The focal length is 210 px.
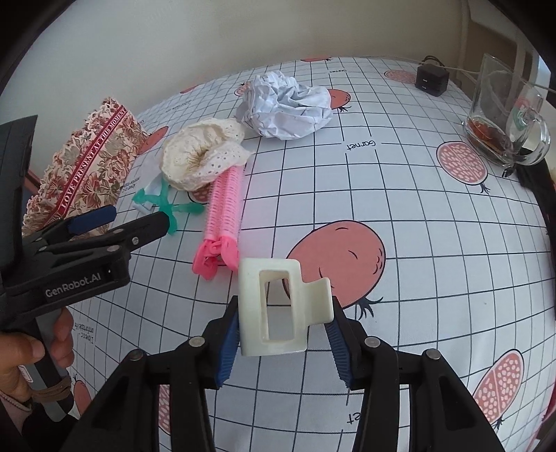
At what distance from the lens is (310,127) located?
0.17 m

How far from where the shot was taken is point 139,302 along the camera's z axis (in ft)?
0.54

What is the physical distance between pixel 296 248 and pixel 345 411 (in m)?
0.12

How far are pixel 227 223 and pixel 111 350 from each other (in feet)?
0.61

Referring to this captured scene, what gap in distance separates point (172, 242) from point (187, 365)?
14.6 cm

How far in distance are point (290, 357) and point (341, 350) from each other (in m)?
0.05

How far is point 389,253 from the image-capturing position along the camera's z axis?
134 millimetres

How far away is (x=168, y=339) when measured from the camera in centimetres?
14.4

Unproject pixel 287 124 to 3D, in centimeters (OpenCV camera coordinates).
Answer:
(0.6, -10.9, 17.2)

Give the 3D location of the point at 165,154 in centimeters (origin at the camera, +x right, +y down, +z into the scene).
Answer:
(-10.0, -7.8, 15.3)

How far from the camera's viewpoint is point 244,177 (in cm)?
19.2

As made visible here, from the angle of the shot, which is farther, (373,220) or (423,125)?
(423,125)

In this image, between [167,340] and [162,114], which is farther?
[162,114]

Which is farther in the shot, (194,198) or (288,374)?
(194,198)

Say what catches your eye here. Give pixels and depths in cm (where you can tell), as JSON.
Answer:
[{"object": "pink hair roller", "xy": [226, 202], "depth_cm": 15.4}, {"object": "glass mug", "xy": [504, 122]}, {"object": "black charger", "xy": [431, 80]}]

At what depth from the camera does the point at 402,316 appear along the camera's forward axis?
11.5cm

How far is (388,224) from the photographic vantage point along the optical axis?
14.2cm

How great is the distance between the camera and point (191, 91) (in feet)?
1.18
